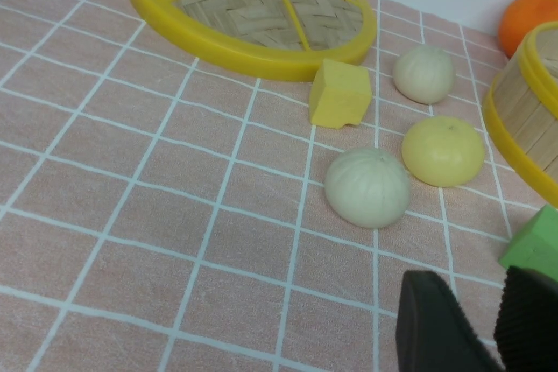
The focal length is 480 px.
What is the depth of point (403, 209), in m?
0.290
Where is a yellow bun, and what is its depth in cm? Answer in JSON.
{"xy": [443, 151], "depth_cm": 32.1}
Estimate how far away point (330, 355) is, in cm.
23.3
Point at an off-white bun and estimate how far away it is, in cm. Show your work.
Location: (368, 187)
Edge pixels: (324, 188), (410, 188)
Apparent size = 410 - 324 = 86 px
True size ~ 5.0 cm
Distance = focal length * true size / apparent size = 480 * 5.0 / 86 = 27.9 cm
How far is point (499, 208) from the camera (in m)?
0.346
